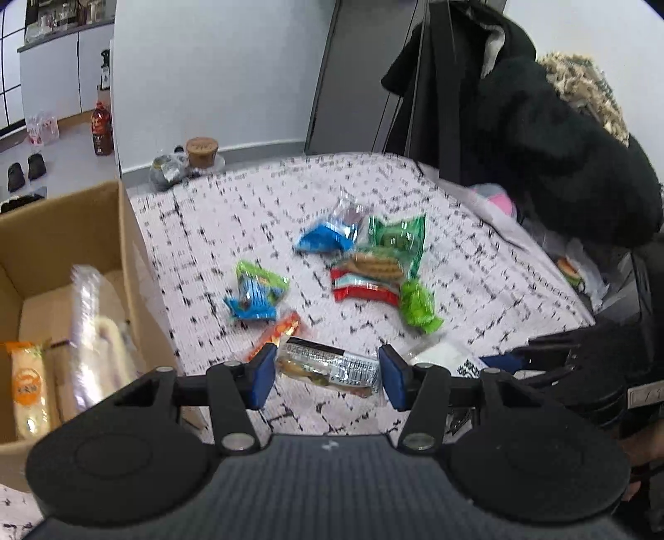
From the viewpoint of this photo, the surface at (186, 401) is 84 millimetres away.
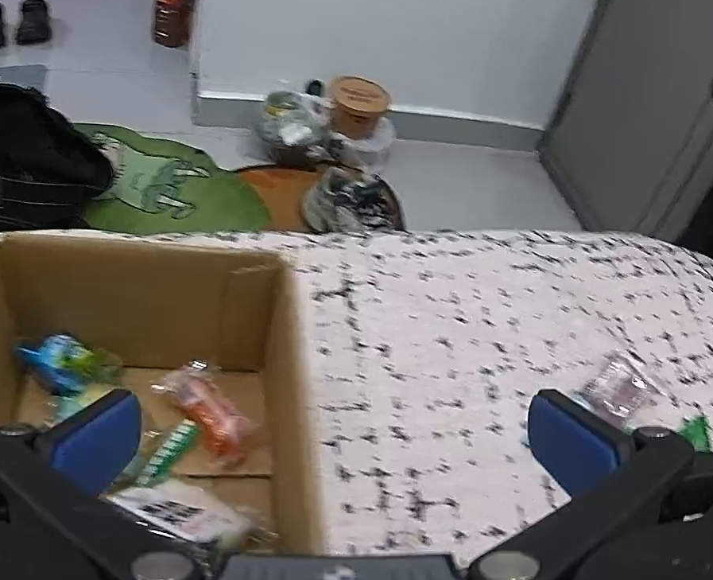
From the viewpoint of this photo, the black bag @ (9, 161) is 841 millimetres away.
